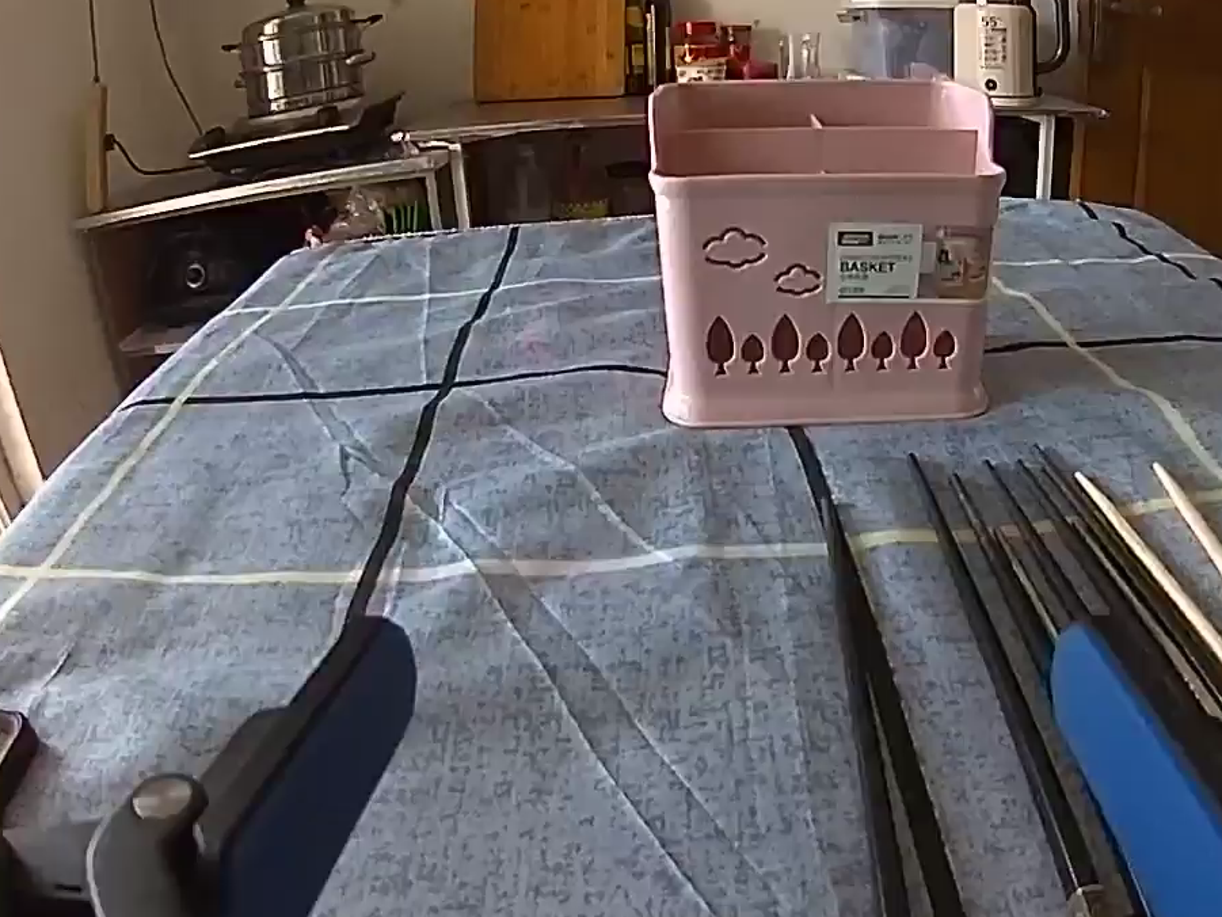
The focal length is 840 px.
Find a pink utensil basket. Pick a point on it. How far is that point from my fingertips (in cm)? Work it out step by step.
Where the fingertips would meet: pixel (727, 607), depth ≈ 13.1 cm
Pink utensil basket: pixel (826, 219), depth ≈ 33.1 cm
Ahead = object depth - fingertip depth = 33.1 - 13.1 = 20.0 cm
Right of the fingertips ≈ 4.0 cm
Down from the fingertips ≈ -10.4 cm
Straight-line distance = sqrt(ahead^2 + right^2 + down^2) = sqrt(20.0^2 + 4.0^2 + (-10.4)^2) = 22.9 cm
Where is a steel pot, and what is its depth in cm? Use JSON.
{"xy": [307, 54], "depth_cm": 125.5}
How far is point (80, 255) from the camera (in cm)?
114.5
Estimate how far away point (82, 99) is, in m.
1.097
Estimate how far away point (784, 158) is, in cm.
36.6
